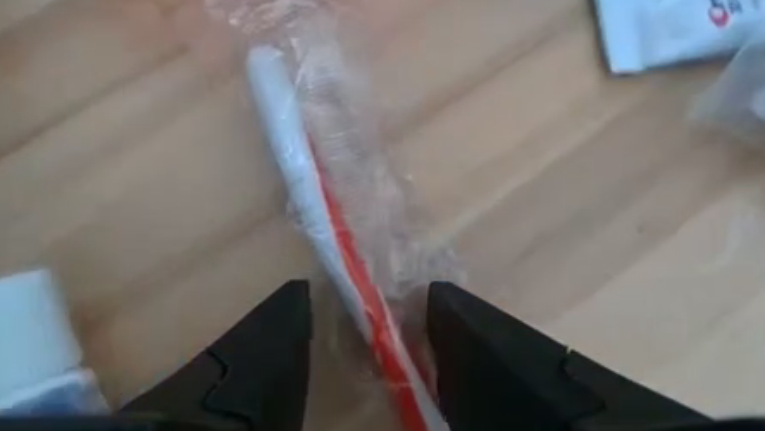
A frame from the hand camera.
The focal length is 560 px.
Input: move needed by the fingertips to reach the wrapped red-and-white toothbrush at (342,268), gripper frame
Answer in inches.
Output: left by 0.2 inches, then up by 0.4 inches, then forward by 0.0 inches
